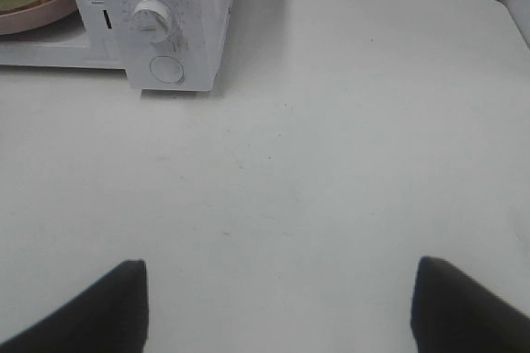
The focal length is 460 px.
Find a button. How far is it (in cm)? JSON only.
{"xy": [166, 70], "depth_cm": 49.8}
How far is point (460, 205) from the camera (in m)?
0.44
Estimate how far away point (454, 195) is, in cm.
45.0
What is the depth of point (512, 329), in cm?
8.3
